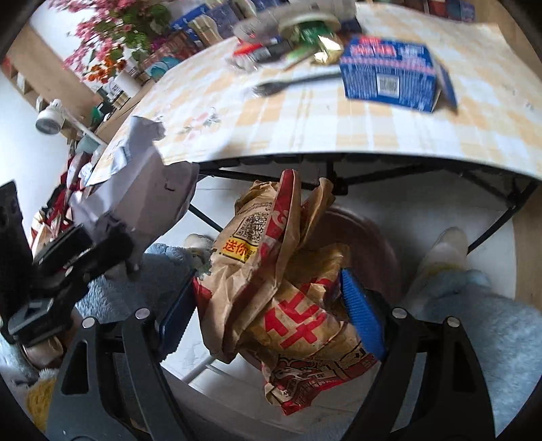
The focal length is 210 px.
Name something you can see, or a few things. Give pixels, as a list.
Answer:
- brown bin (369, 237)

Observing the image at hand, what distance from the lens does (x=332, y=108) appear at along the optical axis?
0.172 metres

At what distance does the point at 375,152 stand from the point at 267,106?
132 millimetres

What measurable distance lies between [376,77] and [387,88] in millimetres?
13

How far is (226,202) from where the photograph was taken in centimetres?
85.5

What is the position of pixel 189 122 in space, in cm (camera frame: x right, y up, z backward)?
(-11.8, 13.8, -26.7)

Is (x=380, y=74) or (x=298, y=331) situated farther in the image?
(x=380, y=74)

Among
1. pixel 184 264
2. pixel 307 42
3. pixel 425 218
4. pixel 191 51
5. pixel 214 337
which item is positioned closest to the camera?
pixel 214 337

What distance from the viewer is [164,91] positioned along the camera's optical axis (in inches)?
17.47

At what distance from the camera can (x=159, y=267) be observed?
390mm

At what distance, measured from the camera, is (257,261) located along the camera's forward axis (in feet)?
0.300

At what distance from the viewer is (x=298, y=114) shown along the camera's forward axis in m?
0.184

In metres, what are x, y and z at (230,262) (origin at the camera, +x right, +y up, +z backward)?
(-0.020, -0.022, -0.099)

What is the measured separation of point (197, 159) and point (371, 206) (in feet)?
1.877

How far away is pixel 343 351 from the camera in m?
0.086

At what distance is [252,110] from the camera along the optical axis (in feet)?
0.711

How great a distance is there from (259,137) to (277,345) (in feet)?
0.566

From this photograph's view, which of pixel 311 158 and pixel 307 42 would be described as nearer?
pixel 311 158
